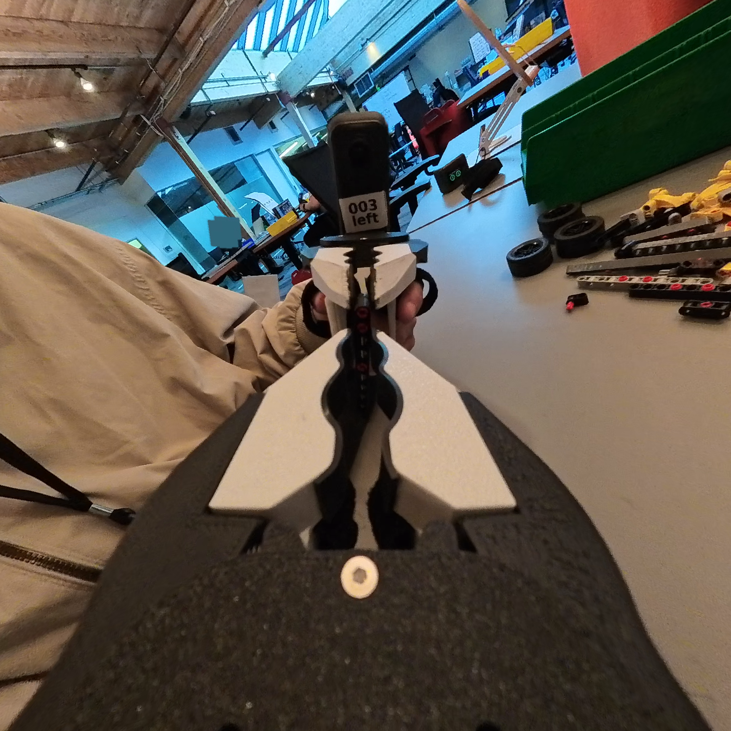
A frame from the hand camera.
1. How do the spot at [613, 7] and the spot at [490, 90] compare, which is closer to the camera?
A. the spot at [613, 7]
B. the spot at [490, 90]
A
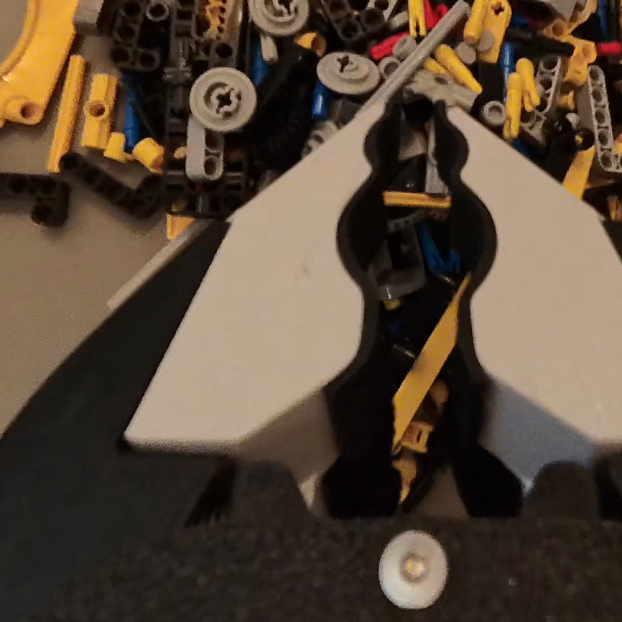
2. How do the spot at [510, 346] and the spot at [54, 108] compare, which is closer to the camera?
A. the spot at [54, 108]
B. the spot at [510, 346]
B
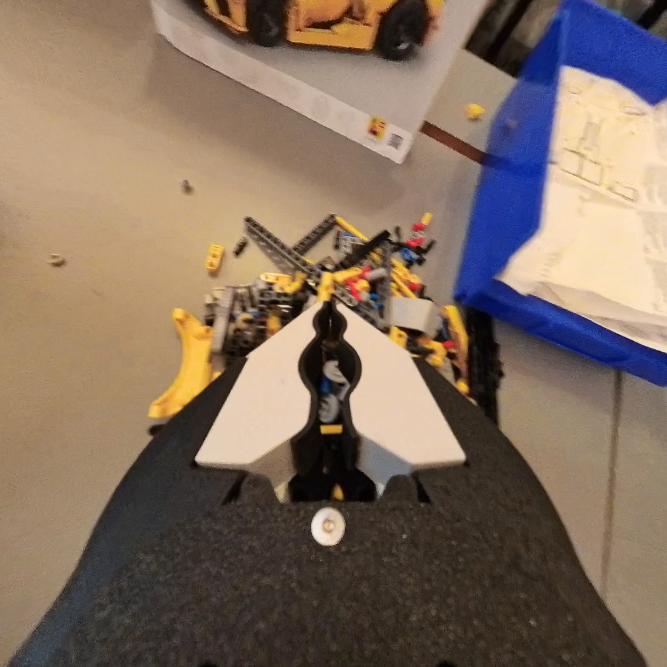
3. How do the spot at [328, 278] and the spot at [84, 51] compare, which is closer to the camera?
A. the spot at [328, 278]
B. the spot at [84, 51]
A
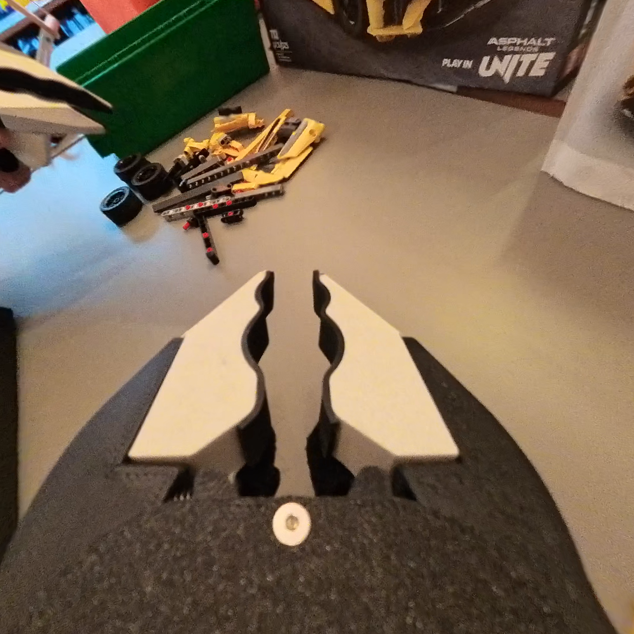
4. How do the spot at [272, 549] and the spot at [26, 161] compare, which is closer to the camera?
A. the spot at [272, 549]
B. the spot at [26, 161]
A
